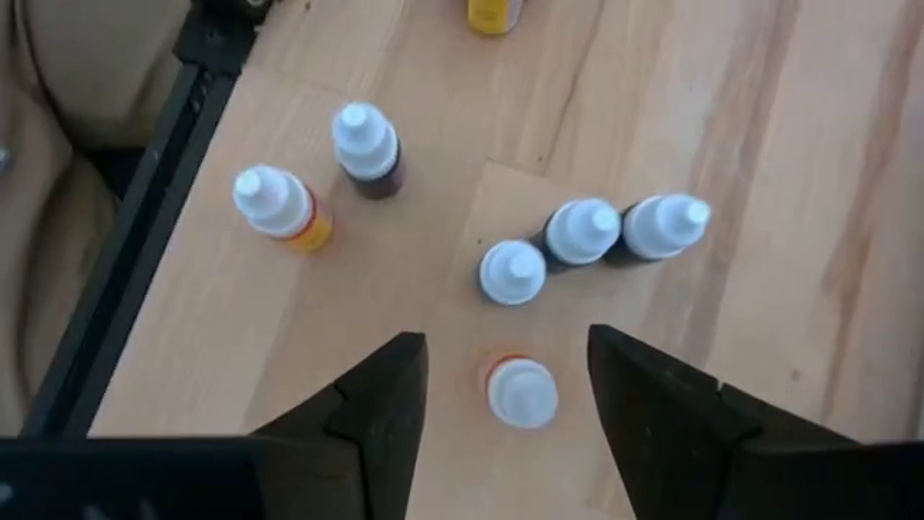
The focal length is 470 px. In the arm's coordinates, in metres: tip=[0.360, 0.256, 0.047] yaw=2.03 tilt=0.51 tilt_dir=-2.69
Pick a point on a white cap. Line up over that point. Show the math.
White cap: pixel (511, 272)
Going straight down, the gripper lands at: (495, 339)
Gap right in the picture ~ 0.001 m
Gap up in the picture ~ 0.016 m
Picture right, in the arm's axes = (cos(yaw), sin(yaw)) = (cos(2.03), sin(2.03)) = (-0.443, 0.896)
Picture up, in the arm's axes = (-sin(yaw), cos(yaw)) = (-0.896, -0.443)
Move = gap right * picture right + gap up * picture up = 0.001 * (-0.443, 0.896) + 0.016 * (-0.896, -0.443) = (-0.015, -0.006) m
Target = tip + move = (0.360, 0.256) + (-0.015, -0.006) = (0.345, 0.250) m
Length of the move = sqrt((-0.015)**2 + (-0.006)**2) = 0.016 m
Already lined up (within 0.02 m)? 0.016 < 0.02, so yes
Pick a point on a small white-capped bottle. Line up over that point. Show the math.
Small white-capped bottle: pixel (286, 214)
Going straight down, the gripper lands at: (495, 339)
Gap right in the picture ~ -0.056 m
Gap up in the picture ~ 0.032 m
Picture right, in the arm's axes = (cos(yaw), sin(yaw)) = (cos(2.03), sin(2.03)) = (-0.443, 0.896)
Picture up, in the arm's axes = (-sin(yaw), cos(yaw)) = (-0.896, -0.443)
Move = gap right * picture right + gap up * picture up = -0.056 * (-0.443, 0.896) + 0.032 * (-0.896, -0.443) = (-0.004, -0.064) m
Target = tip + move = (0.360, 0.256) + (-0.004, -0.064) = (0.356, 0.192) m
Length of the move = sqrt((-0.004)**2 + (-0.064)**2) = 0.064 m
Already lined up (within 0.02 m)? 0.064 >= 0.02, so no
